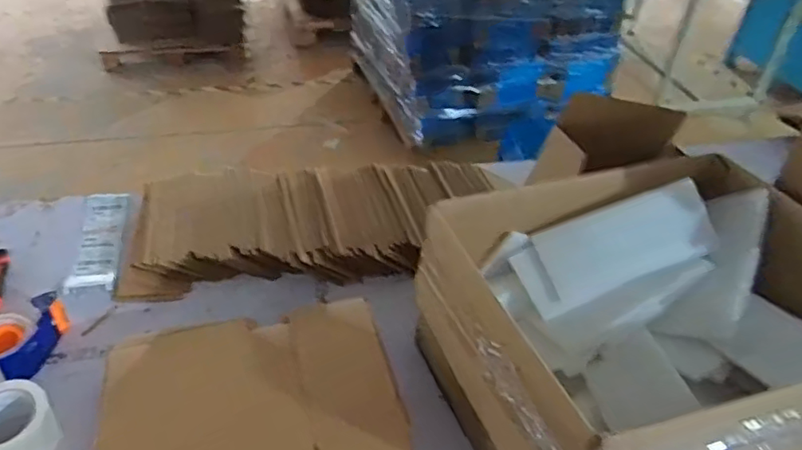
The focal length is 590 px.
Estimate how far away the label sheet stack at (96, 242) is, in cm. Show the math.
Edges: (112, 194), (86, 289)
Actual size ≈ 19.3 cm
Apparent size = √((112 - 86)² + (289 - 194)²) = 98 px
Depth = focal length × actual size / apparent size = 590 × 19.3 / 98 = 116.2 cm
